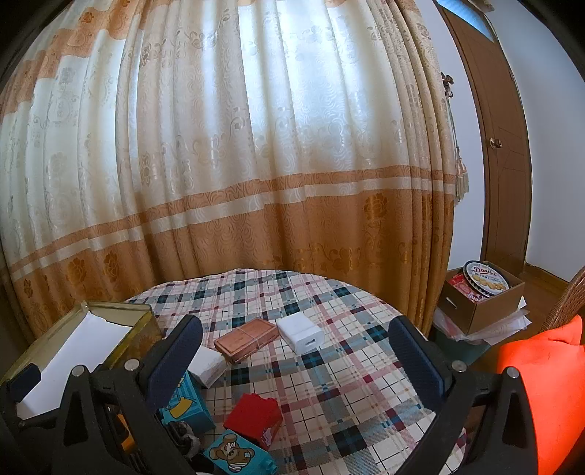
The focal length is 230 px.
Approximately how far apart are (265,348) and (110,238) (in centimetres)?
53.2

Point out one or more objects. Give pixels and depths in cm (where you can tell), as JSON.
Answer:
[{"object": "teal bear brick", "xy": [238, 455]}, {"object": "orange cushion", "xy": [548, 384]}, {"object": "copper box", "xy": [245, 338], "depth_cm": 24.9}, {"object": "white charger", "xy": [300, 333], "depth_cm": 24.3}, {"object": "cookie tin", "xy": [485, 281], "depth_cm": 66.4}, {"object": "red brick", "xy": [256, 415], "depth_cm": 13.6}]

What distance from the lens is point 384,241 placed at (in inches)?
26.33

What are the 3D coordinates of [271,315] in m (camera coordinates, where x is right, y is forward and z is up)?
(-0.035, 0.318, -0.092)

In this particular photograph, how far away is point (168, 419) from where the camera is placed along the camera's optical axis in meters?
0.125

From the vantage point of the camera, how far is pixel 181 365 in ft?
0.252

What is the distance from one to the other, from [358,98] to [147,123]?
590 millimetres

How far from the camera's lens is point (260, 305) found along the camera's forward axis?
1.127ft

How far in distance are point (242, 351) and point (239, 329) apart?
0.132 feet

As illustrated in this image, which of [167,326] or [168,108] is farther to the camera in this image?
[168,108]

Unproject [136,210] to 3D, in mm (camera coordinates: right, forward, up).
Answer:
(-384, 438, 101)

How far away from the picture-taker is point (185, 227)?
475 millimetres

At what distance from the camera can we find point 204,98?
1.303 feet

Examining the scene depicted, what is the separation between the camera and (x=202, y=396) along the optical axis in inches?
7.21

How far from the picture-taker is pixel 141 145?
1.328 feet

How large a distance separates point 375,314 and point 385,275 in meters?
0.473

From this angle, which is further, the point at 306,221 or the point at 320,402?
the point at 306,221

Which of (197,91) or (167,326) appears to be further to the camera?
(197,91)
